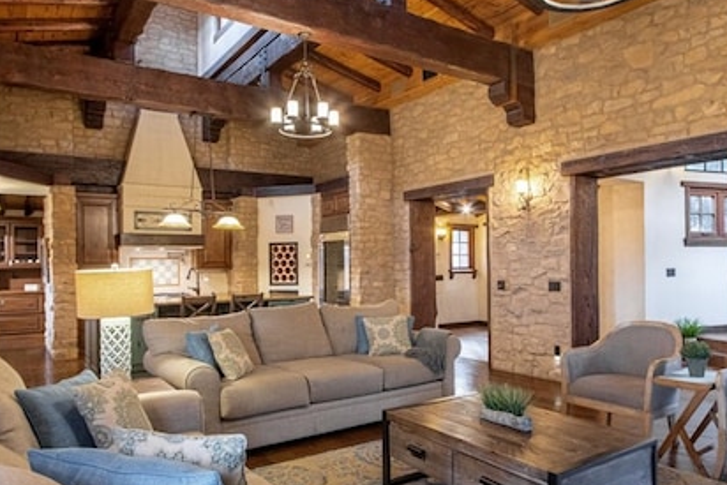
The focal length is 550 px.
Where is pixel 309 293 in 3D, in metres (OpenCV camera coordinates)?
(-0.91, 0.89, 9.77)

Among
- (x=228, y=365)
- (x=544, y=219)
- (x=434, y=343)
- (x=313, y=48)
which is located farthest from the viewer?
(x=313, y=48)

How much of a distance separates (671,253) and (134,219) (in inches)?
305

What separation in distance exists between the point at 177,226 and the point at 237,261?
144 centimetres

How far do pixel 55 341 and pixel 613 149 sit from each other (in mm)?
7858

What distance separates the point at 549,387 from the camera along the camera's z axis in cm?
541

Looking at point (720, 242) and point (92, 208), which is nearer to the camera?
point (720, 242)

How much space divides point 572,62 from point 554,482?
4.53 metres

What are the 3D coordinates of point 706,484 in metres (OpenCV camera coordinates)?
(1.93, 1.36, 2.96)

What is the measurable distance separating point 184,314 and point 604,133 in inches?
200

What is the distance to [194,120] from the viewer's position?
9.61 m

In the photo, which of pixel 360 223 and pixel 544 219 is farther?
pixel 360 223

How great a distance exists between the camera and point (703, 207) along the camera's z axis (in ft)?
24.2

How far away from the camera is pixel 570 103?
17.9 feet

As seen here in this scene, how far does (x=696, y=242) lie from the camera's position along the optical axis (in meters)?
7.26

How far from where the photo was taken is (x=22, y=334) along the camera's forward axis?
1043cm

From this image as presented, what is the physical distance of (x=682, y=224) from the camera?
7.18 metres

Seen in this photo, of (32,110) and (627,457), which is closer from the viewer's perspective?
(627,457)

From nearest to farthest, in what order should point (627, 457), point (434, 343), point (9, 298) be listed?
1. point (627, 457)
2. point (434, 343)
3. point (9, 298)

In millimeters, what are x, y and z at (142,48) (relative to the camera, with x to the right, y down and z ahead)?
(-3521, -3119, 9151)

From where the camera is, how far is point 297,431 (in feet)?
12.9

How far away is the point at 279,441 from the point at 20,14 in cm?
624

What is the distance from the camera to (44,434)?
2.17 meters
